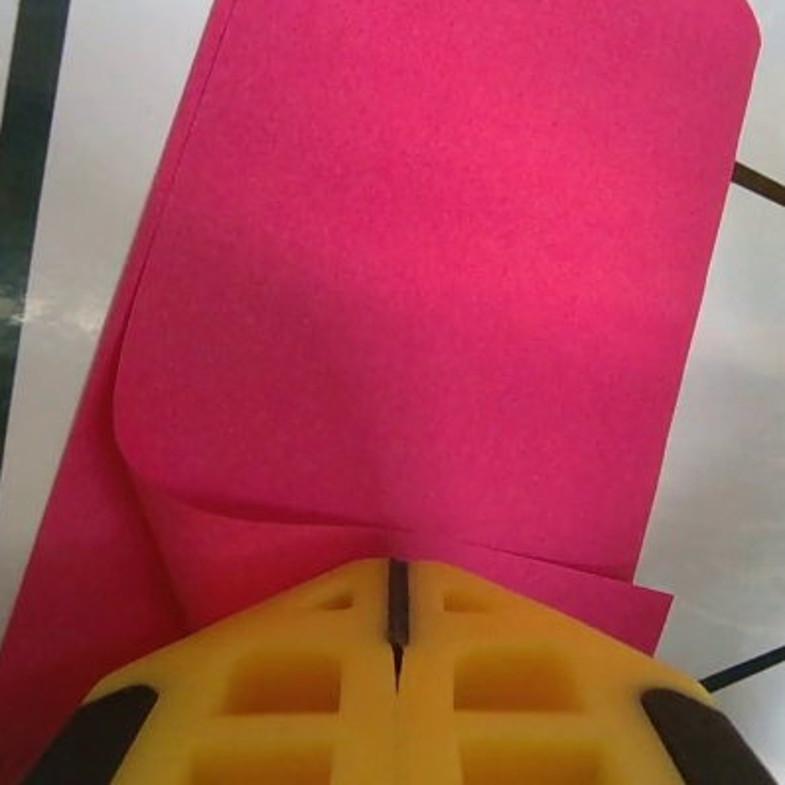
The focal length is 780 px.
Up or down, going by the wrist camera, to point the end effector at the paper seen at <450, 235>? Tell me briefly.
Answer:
Up in the wrist-cam view.
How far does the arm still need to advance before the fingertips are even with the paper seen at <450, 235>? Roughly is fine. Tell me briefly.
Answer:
2 cm ahead.
